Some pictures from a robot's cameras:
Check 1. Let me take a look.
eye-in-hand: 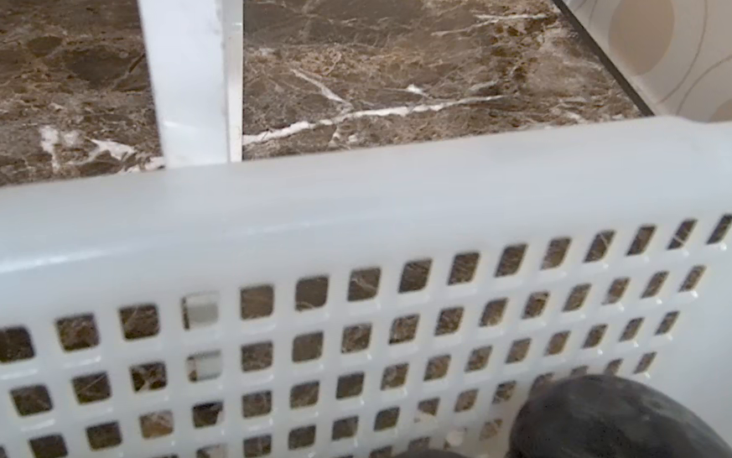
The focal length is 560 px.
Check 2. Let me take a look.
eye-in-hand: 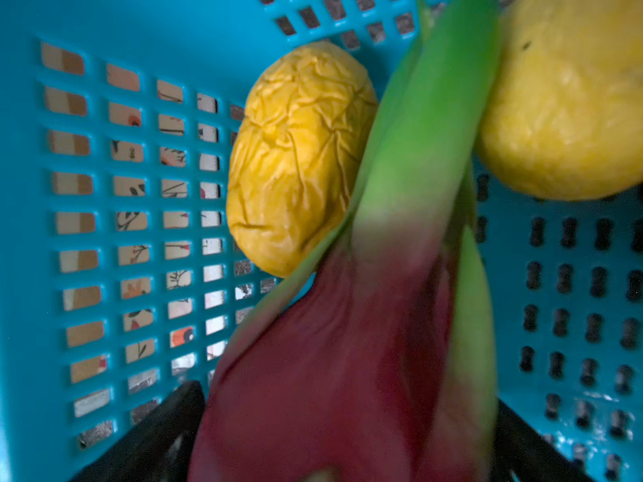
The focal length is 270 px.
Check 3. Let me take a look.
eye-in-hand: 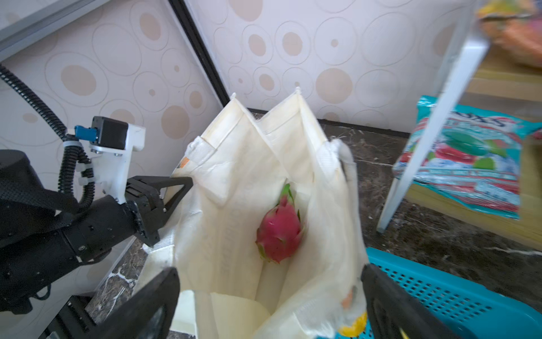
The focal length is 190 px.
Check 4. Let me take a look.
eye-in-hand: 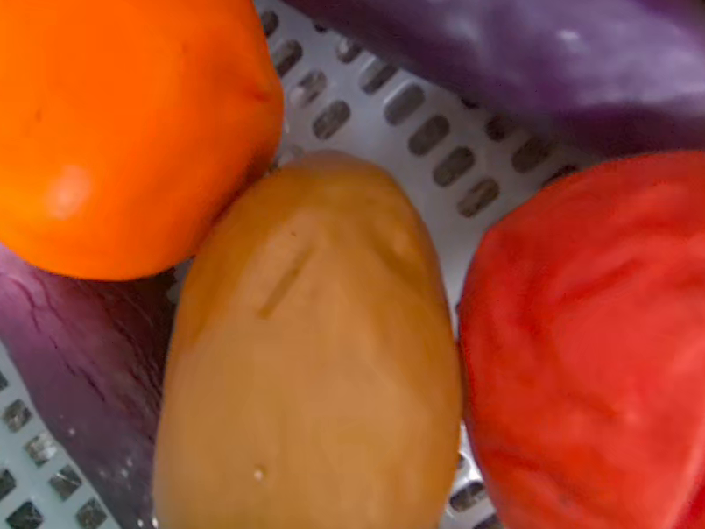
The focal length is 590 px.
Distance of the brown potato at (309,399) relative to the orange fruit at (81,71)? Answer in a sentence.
Going straight from the orange fruit at (81,71) to the brown potato at (309,399) covers 6.0 centimetres.
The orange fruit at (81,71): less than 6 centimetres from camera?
nope
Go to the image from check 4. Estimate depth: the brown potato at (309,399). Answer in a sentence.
From the lens, the brown potato at (309,399) is about 8.4 centimetres away.
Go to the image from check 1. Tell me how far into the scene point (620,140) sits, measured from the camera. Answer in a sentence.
Point (620,140) appears at a camera distance of 12.1 centimetres.
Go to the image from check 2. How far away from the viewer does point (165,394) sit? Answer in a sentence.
The estimated depth of point (165,394) from the camera is 10.3 centimetres.
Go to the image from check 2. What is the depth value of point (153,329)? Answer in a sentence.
The range from the camera to point (153,329) is 9.9 centimetres.
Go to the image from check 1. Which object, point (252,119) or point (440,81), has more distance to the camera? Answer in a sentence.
From the camera's viewpoint, the farther of point (252,119) and point (440,81) is point (440,81).
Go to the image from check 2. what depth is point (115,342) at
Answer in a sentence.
The camera's distance to point (115,342) comes out to 9.1 centimetres.
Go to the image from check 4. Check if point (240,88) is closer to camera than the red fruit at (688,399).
nope
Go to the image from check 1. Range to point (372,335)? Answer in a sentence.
The estimated depth of point (372,335) from the camera is 11.5 centimetres.
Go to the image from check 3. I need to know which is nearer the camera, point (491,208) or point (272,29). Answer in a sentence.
Depth-wise, of point (491,208) and point (272,29), the nearer is point (491,208).
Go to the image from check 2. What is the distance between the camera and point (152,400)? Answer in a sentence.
Measured from the camera, point (152,400) is 10.1 centimetres away.
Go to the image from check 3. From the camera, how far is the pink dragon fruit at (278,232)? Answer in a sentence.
The pink dragon fruit at (278,232) appears at a camera distance of 36.7 centimetres.
